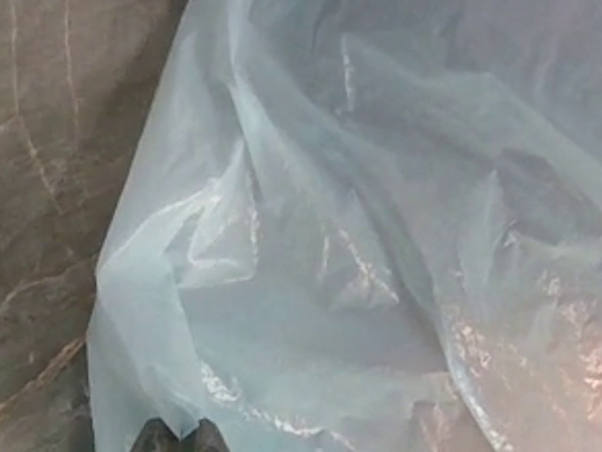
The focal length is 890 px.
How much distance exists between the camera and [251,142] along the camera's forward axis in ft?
0.524

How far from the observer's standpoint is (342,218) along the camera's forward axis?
0.170m

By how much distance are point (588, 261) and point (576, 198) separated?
14 millimetres

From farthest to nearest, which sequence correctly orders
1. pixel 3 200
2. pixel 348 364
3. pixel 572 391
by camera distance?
pixel 572 391 → pixel 348 364 → pixel 3 200

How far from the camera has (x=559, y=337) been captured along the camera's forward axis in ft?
0.630

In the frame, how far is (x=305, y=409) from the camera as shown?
16.8cm

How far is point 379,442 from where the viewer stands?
0.579 feet

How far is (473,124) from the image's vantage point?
181mm

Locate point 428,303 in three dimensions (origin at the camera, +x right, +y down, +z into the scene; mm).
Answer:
(24, 16, 180)

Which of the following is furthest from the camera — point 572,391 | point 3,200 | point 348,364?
point 572,391

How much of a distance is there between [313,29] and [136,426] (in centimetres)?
8.0

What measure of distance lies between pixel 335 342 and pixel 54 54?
0.074 metres

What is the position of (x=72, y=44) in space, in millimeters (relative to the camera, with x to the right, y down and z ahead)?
(-36, -28, 140)

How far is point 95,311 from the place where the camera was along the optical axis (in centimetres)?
15.9

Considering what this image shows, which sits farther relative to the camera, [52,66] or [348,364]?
[348,364]

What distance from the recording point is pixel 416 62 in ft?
0.580

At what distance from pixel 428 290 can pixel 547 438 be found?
0.044 m

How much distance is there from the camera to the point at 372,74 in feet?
0.572

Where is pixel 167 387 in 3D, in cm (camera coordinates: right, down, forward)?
(-2.4, 2.8, 15.3)

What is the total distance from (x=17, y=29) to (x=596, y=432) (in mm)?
144

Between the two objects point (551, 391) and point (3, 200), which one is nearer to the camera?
point (3, 200)

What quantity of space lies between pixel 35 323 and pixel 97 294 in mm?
13
